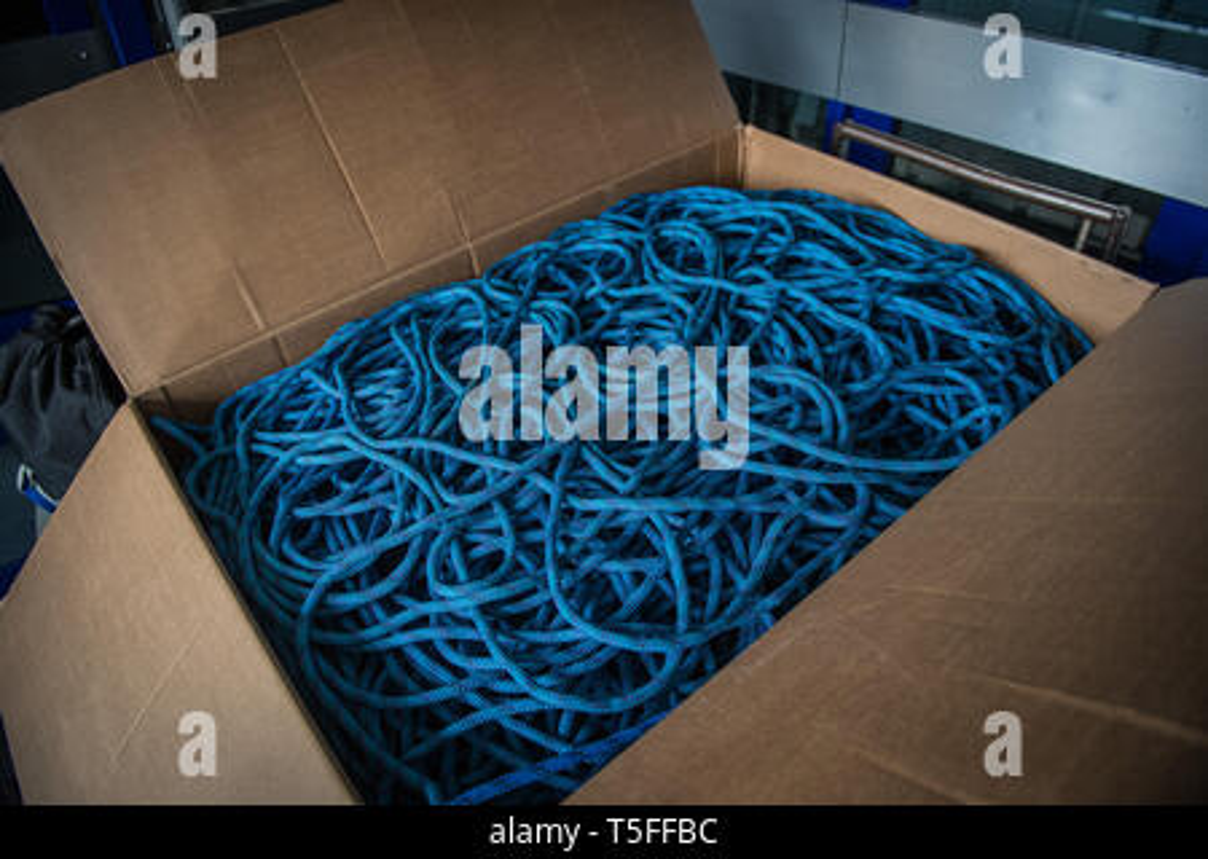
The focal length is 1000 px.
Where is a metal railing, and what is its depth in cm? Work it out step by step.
Position in the image: (997, 183)
Edge pixels: (836, 127), (1123, 229)
Span in the image = sqrt((1123 - 836)^2 + (229 - 127)^2) = 305 px
True span: about 38.0 cm
Distance from the camera = focal length * true span / span in the image = 1000 * 38.0 / 305 = 124.6 cm
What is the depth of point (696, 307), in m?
1.266
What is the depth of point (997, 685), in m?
0.701
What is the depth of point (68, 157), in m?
1.126
